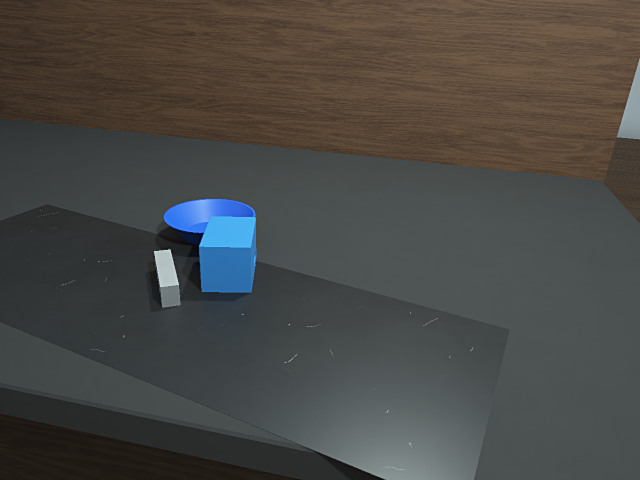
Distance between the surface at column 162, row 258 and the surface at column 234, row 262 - 7.8cm
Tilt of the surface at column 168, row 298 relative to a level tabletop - 90°
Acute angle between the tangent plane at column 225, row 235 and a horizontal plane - 0°
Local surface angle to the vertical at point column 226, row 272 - 0°
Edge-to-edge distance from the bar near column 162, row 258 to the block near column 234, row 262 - 2.1cm
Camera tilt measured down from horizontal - 25°
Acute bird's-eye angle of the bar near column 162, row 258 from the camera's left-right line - 70°
